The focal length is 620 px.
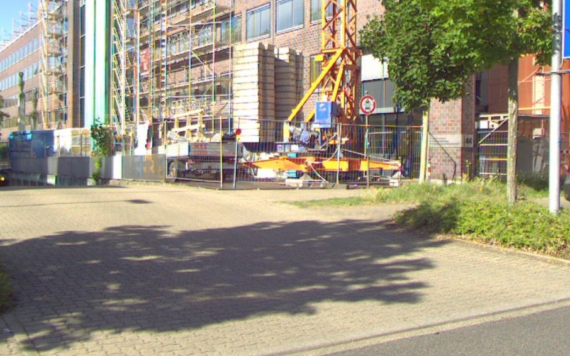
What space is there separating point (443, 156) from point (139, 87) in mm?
27399

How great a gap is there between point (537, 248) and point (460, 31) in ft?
11.0

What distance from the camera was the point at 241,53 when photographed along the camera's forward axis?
76.7ft

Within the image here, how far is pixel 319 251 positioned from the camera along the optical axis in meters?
8.57

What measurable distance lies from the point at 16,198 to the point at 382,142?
57.0ft

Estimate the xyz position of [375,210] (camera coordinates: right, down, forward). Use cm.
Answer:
(180, 61, 1265)

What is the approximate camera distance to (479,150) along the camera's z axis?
27652 mm

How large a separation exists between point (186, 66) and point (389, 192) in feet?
81.2

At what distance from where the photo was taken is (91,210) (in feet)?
36.4

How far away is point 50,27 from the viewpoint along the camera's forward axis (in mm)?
64840

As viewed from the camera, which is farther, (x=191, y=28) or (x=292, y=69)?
(x=191, y=28)

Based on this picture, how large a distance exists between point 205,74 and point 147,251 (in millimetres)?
28713

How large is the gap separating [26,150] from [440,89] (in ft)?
104

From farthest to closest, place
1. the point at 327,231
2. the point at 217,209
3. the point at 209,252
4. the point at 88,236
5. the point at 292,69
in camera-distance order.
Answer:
the point at 292,69 > the point at 217,209 > the point at 327,231 > the point at 88,236 > the point at 209,252

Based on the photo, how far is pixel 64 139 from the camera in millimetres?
36192

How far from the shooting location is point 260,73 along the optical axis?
23590 millimetres

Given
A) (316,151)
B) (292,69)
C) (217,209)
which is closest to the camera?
(217,209)

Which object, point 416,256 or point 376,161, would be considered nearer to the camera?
point 416,256

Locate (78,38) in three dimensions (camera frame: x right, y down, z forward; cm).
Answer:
(-2205, -1433, 6421)

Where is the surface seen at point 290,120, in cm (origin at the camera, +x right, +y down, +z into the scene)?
(17, -205, 2301)

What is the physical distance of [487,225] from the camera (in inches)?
387

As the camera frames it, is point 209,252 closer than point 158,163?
Yes

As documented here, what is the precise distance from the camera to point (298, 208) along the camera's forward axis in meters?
12.6
